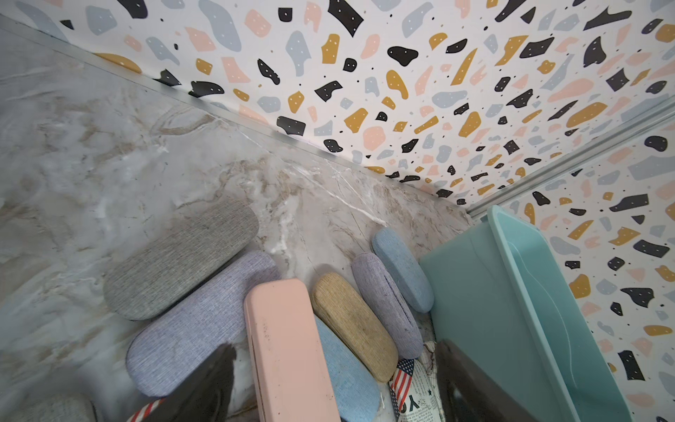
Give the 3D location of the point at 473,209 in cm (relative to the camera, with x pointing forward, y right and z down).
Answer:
(77.7, 46.0, -3.1)

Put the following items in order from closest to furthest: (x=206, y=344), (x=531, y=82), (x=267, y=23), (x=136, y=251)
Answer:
(x=206, y=344) < (x=136, y=251) < (x=267, y=23) < (x=531, y=82)

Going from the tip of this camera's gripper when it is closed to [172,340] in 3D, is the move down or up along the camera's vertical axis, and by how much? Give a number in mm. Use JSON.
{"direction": "down", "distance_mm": 49}

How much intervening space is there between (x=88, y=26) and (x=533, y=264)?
2.632 ft

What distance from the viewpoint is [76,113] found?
0.27 meters

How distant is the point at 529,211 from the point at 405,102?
0.52 m

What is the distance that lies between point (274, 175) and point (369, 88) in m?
0.22

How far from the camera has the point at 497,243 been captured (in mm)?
356

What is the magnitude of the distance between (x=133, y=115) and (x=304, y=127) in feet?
0.85

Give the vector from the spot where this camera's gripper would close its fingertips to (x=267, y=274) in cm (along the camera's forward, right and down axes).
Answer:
(18.7, -8.0, 1.1)

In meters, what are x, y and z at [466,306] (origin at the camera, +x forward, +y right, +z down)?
(0.390, 0.220, 0.133)

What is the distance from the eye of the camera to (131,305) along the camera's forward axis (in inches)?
8.10

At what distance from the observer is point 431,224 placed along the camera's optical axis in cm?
59.7

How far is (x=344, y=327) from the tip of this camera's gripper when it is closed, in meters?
0.23

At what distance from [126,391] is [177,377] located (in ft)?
0.15

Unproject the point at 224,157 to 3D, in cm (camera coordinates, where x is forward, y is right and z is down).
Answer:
(35.1, -16.2, -8.7)

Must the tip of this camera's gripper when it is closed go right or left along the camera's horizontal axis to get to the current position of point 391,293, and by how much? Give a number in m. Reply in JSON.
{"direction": "right", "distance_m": 0.083}

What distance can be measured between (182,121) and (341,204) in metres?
0.28

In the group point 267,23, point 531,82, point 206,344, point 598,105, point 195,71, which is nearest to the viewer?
point 206,344

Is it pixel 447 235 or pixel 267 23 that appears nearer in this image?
pixel 267 23

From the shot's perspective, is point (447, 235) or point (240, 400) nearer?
point (240, 400)

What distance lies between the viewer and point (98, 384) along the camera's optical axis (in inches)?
7.78

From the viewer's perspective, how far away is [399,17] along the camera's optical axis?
1.064 feet

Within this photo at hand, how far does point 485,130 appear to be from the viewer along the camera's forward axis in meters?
0.52

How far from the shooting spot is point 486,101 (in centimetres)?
45.5

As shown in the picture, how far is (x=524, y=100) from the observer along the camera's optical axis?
1.502ft

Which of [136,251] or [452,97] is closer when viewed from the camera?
[136,251]
